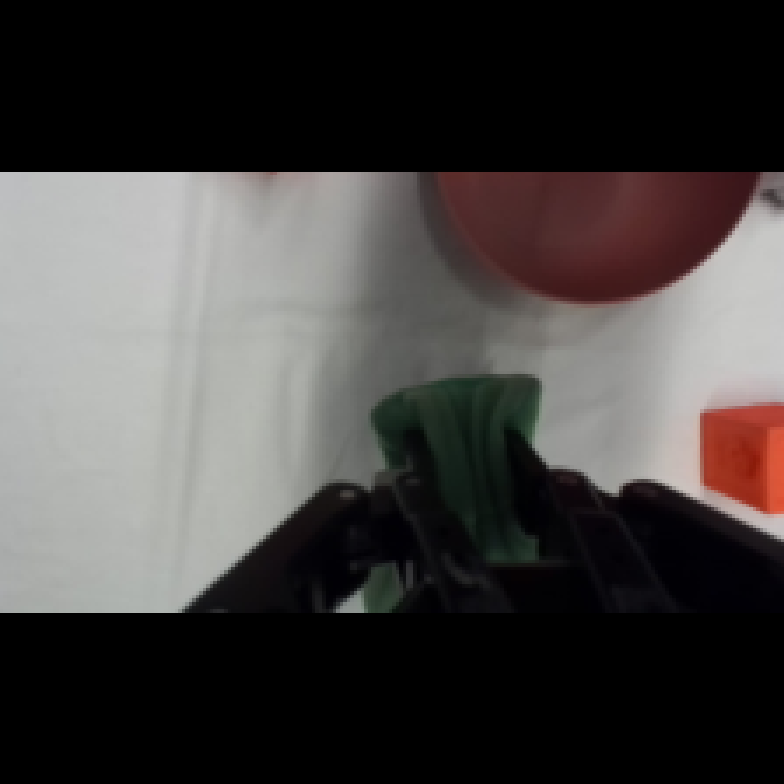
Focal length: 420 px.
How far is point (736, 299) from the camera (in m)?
0.290
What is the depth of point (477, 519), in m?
0.134
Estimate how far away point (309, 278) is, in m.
0.277
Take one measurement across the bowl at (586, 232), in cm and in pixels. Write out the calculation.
Real size: about 14.0 cm
Opposite edges: (460, 238), (722, 238)
Apparent size = 722 - 460 = 262 px
